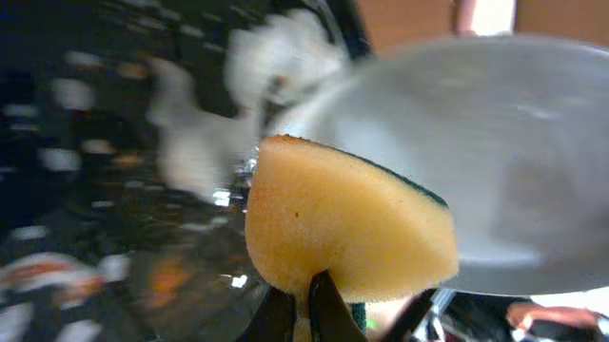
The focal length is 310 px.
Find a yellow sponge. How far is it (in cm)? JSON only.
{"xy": [347, 228], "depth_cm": 7.6}
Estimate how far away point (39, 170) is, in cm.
14.1
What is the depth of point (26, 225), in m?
0.14
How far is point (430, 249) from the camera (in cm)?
7.8
